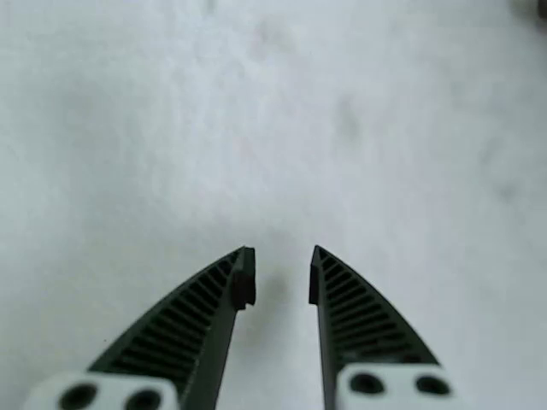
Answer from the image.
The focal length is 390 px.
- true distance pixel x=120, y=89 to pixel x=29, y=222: 68 mm
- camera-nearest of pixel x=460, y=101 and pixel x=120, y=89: Pixel x=460, y=101
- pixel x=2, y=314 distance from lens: 159 mm
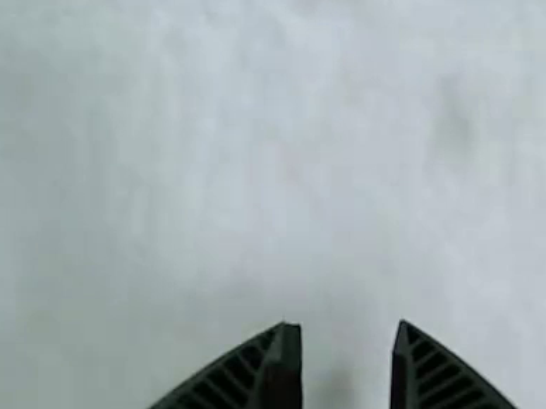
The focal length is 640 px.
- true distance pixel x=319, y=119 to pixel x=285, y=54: 19 mm
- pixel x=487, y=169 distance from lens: 140 mm
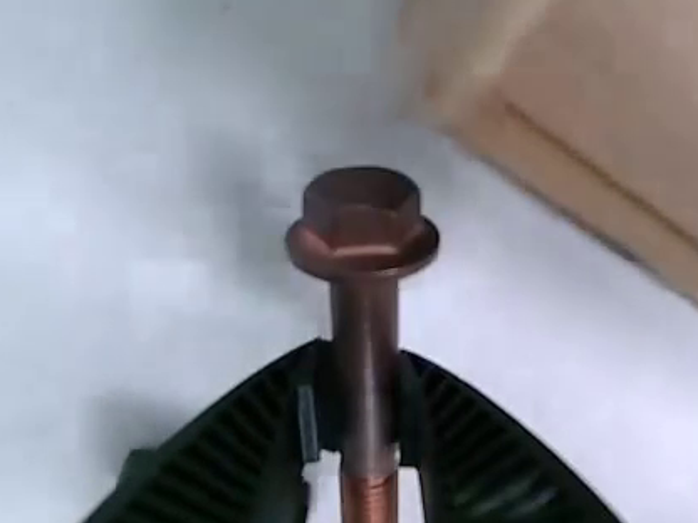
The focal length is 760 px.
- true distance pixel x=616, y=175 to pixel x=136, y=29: 80 mm
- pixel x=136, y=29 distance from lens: 118 mm
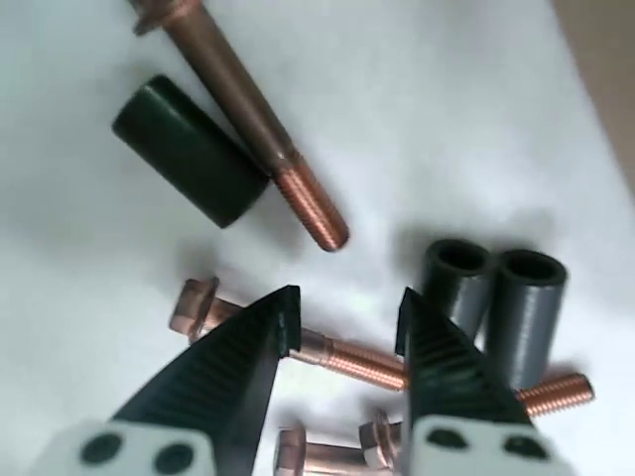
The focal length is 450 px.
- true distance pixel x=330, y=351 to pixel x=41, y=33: 110 mm
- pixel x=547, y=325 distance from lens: 116 mm
